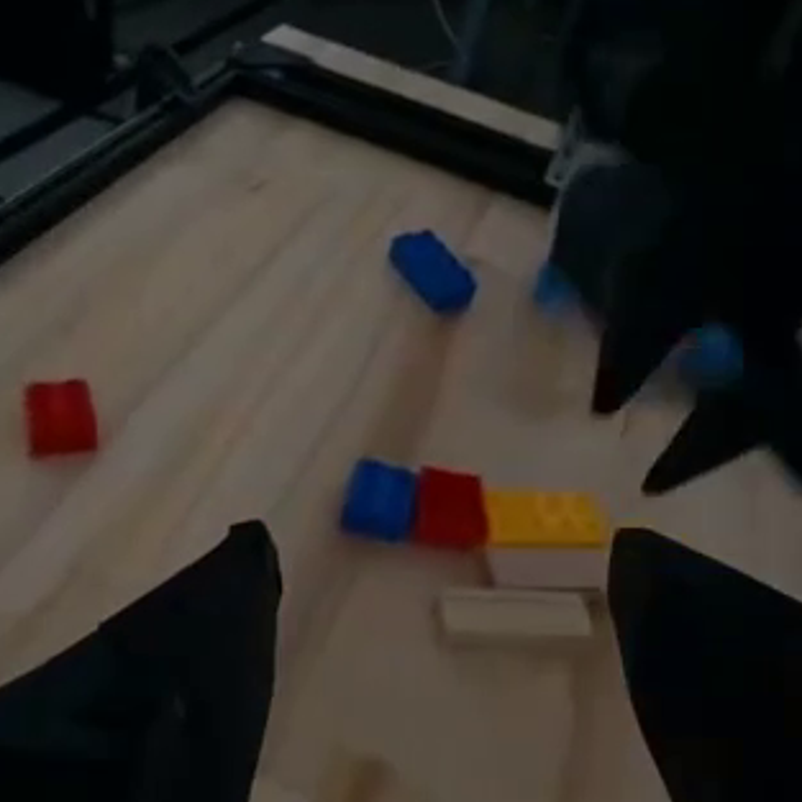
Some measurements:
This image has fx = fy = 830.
Is the width of the red block at column 452, row 518 larger than 70 mm? Yes or no?
=> No.
On screen, must the small blue studded plastic brick at column 429, row 265 move down or up to reach the yellow brick at column 536, row 518?
=> down
In the photo, compared with the red block at column 452, row 518, is the small blue studded plastic brick at column 429, row 265 down or up?
=> up
